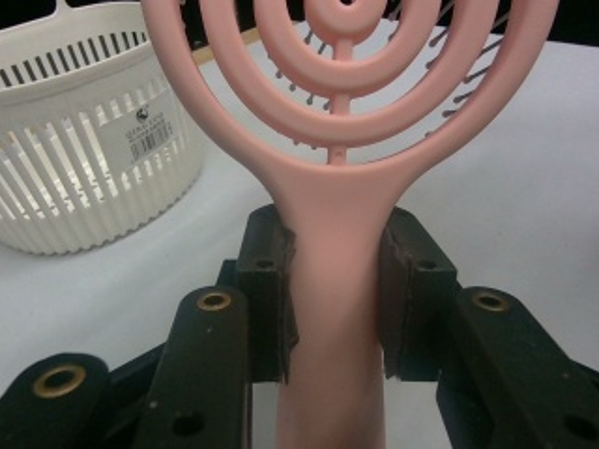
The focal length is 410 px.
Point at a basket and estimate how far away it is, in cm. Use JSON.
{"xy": [49, 126], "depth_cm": 19.0}
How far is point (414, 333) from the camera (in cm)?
7.5
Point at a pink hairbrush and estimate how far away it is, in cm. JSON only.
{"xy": [336, 199], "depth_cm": 8.3}
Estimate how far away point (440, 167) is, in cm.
28.4
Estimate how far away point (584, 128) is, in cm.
31.1
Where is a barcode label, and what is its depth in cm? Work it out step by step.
Position in the image: (143, 130)
Opposite edges: (130, 112), (152, 153)
Apparent span = sqrt((152 - 130)^2 + (153 - 112)^2) = 47 px
Actual span: about 2.7 cm
Distance = focal length * actual span / apparent span = 410 * 2.7 / 47 = 23.6 cm
